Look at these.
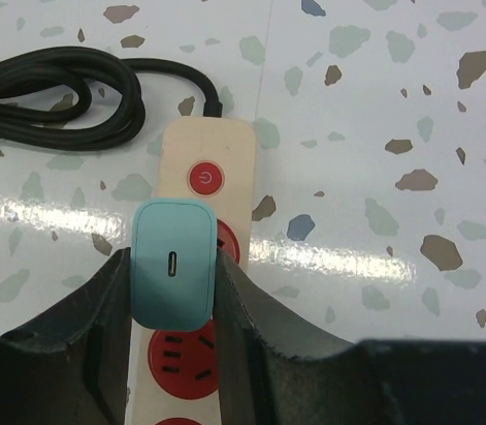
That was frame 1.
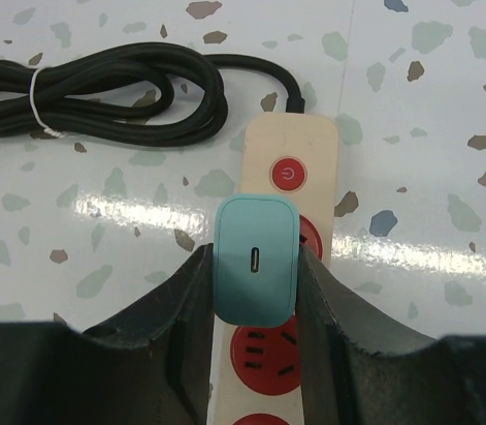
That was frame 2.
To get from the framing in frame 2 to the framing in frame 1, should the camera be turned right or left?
right
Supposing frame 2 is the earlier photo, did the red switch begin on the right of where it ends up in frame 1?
yes
